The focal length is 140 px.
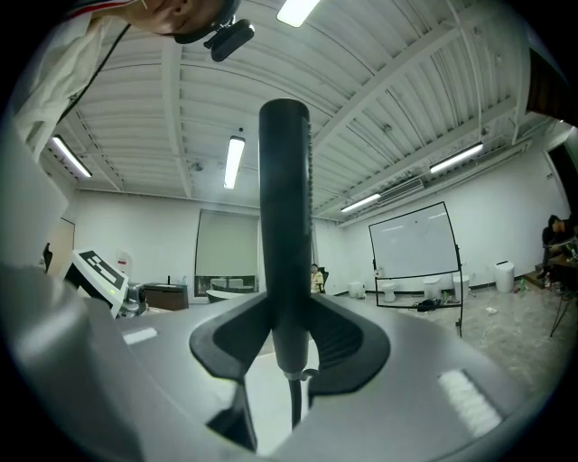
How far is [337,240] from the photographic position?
178.96 inches

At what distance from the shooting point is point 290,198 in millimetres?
74

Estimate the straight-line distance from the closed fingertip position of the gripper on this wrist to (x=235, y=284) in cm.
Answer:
342.5

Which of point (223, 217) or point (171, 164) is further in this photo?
point (223, 217)

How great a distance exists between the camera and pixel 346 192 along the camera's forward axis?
315.0cm

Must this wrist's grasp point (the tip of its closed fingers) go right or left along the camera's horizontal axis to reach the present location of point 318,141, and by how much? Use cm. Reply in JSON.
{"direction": "right", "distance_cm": 35.4}

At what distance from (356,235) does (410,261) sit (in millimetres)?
2972

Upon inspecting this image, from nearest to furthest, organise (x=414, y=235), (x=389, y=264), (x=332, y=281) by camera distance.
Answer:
(x=414, y=235)
(x=389, y=264)
(x=332, y=281)

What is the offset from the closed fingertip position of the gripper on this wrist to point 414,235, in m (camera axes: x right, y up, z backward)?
(1.629, -0.051, -1.340)

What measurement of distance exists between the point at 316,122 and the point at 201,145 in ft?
5.33

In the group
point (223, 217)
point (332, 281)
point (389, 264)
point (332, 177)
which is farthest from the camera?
point (332, 281)

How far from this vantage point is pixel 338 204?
11.185 ft

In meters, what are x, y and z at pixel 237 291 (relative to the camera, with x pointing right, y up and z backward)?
(-1.296, -1.511, -2.963)

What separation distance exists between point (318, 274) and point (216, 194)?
3081 millimetres

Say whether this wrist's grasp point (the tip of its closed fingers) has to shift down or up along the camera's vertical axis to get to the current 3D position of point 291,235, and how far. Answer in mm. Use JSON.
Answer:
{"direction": "up", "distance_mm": 49}

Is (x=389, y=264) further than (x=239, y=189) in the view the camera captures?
No

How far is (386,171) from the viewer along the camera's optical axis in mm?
2232

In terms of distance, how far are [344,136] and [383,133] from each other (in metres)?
0.60

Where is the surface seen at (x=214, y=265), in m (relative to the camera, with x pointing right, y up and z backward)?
(-1.797, -0.874, -2.843)

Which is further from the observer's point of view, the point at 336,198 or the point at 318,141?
the point at 336,198

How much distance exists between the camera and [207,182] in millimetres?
2449

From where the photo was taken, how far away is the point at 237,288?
296.9 centimetres

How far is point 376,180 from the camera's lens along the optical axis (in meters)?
2.45

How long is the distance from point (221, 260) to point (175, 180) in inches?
80.14

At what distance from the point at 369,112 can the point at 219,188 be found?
2.97 metres

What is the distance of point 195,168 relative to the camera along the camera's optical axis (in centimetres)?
155.6

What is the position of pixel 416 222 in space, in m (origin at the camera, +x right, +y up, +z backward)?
(1.653, 0.076, -1.426)
